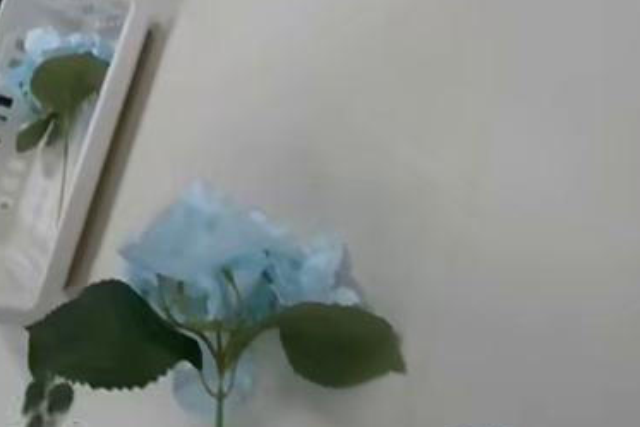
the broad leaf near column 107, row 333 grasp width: 94 mm
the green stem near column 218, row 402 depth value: 414 mm
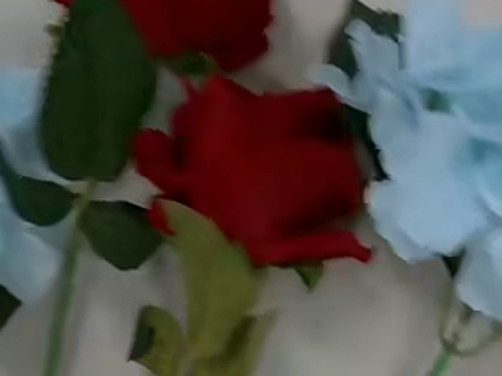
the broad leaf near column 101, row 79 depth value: 199 mm
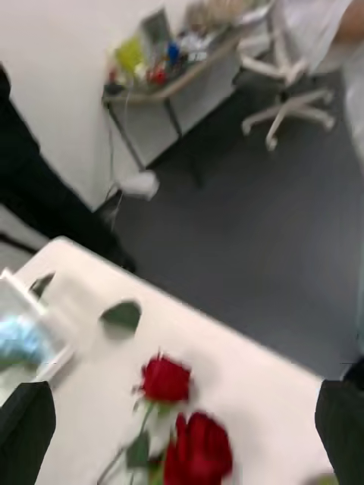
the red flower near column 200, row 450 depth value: 341 mm
